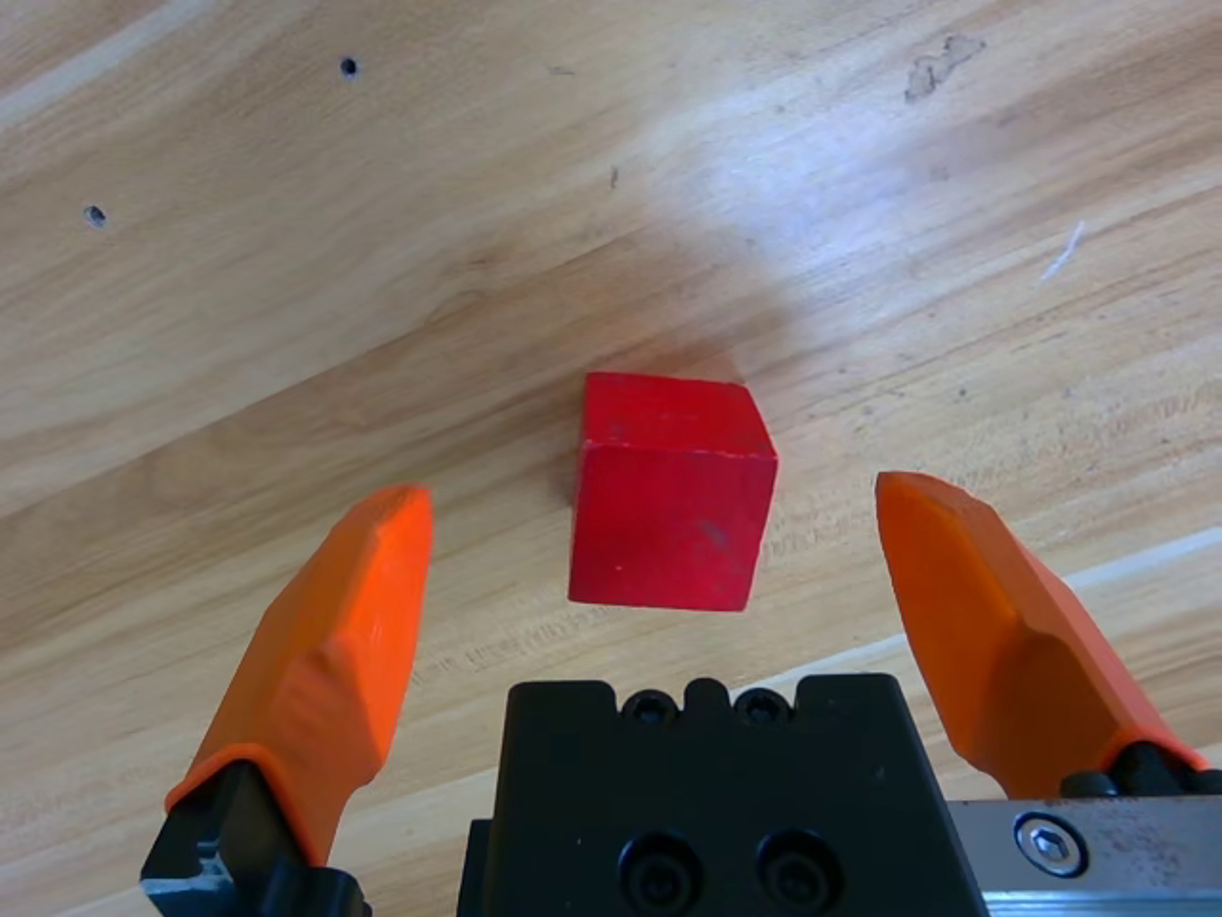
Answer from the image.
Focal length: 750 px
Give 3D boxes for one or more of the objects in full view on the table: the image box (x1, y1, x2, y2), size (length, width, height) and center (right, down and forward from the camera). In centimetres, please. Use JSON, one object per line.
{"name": "red cube", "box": [569, 373, 777, 611], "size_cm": [3.8, 3.8, 4.4], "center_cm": [1.1, 0.4, 17.3]}

